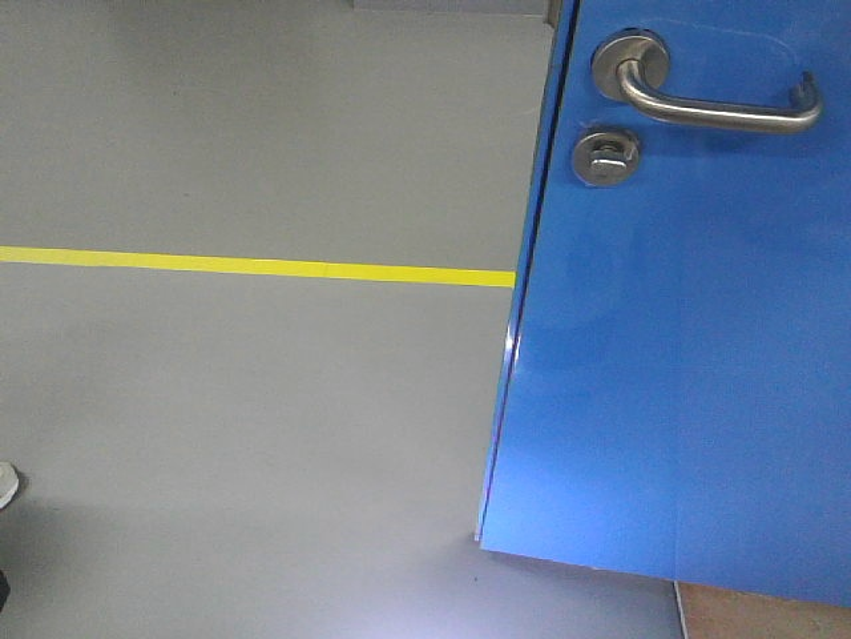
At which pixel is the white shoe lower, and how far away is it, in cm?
(9, 479), 131.7 cm
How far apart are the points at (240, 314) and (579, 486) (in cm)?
100.7
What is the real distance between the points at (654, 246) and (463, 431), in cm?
90.4
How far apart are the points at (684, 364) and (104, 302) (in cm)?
150.5
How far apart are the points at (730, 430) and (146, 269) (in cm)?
154.2
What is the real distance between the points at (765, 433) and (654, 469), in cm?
16.4
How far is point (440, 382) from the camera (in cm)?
153.4
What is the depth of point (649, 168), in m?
0.550
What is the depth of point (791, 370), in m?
0.711
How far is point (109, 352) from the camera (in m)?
1.617
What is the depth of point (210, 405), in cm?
151.0
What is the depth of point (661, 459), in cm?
90.0
